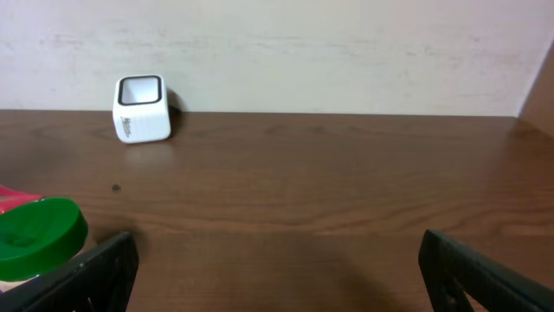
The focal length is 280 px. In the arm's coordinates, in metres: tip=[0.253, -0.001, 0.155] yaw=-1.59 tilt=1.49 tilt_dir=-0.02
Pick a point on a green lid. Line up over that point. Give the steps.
Green lid: at (43, 226)
Spot straight below the gripper: below the picture
Offset right in the picture: about -0.176 m
Offset up in the picture: about 0.090 m
Picture right, in the arm's axes = (cos(yaw), sin(yaw)) = (cos(-1.59), sin(-1.59)) = (-0.019, -1.000)
Picture up, in the arm's axes = (-sin(yaw), cos(yaw)) = (1.000, -0.019)
Move = offset right * picture right + offset up * picture up = -0.176 * (-0.019, -1.000) + 0.090 * (1.000, -0.019) = (0.093, 0.174) m
Goal = tip + move = (0.253, -0.001) + (0.093, 0.174) = (0.346, 0.173) m
Distance to move = sqrt(0.093^2 + 0.174^2) = 0.197 m
Already lined up (within 0.02 m)? 0.197 >= 0.02, so no
